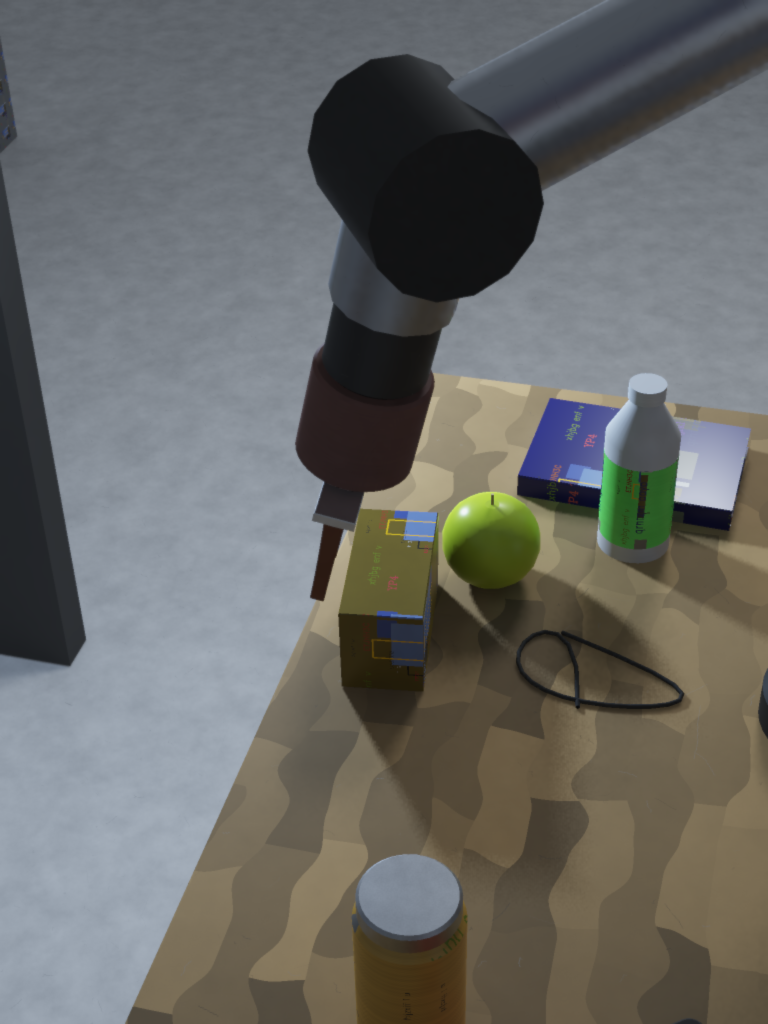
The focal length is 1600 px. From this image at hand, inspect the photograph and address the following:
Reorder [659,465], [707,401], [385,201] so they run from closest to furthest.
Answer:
[385,201] → [659,465] → [707,401]

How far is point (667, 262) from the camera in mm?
3666

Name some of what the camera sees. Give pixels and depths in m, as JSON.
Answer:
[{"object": "book", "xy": [579, 453], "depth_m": 1.431}, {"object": "box", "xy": [389, 600], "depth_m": 1.196}]

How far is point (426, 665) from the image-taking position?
4.066 feet

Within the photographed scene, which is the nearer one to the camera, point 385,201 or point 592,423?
point 385,201

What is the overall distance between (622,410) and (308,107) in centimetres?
329.4

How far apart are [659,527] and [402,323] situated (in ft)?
1.966

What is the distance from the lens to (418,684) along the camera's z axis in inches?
48.03

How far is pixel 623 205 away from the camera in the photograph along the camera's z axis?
389.3 cm

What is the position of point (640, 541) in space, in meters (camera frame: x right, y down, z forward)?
(0.213, 0.024, 1.327)

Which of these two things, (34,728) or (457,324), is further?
(457,324)

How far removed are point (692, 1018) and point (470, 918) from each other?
0.157 m

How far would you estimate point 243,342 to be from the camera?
3.426 metres

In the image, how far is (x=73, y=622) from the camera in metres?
2.616

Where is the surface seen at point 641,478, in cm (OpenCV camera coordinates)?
(20.7, -2.7, 128.8)

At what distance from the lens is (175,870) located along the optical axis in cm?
229.1

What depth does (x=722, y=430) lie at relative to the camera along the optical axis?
1.455 metres

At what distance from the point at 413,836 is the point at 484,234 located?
0.517 metres
